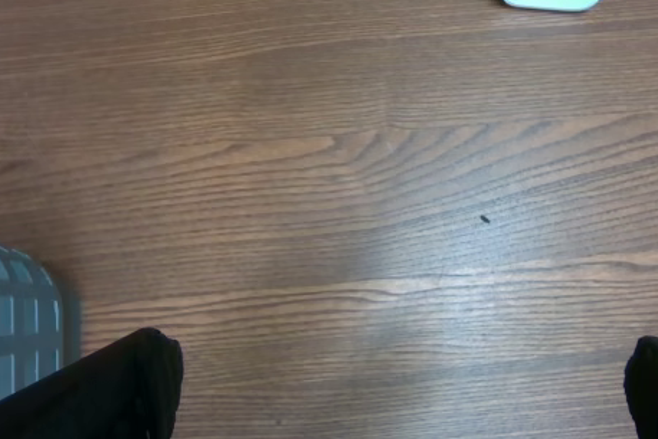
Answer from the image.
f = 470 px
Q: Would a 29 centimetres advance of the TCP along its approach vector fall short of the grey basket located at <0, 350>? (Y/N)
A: N
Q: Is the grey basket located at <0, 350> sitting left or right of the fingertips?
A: left
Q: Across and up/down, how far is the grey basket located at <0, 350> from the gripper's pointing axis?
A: 21.4 centimetres left, then 11.4 centimetres down
